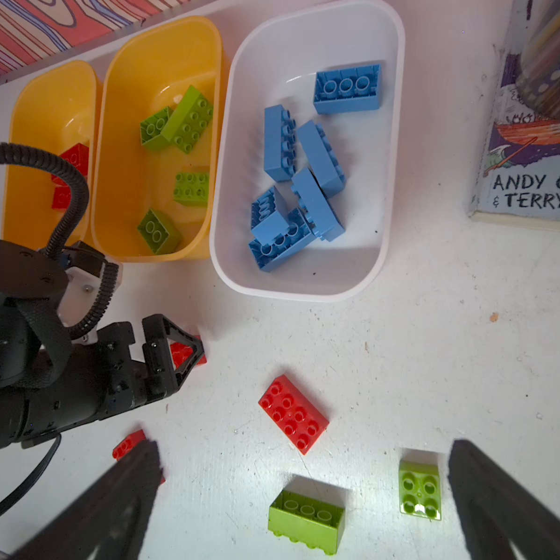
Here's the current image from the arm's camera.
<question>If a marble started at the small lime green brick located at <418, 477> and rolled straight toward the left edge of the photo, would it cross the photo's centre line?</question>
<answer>yes</answer>
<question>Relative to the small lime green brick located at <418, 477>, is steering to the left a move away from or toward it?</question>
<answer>away from</answer>
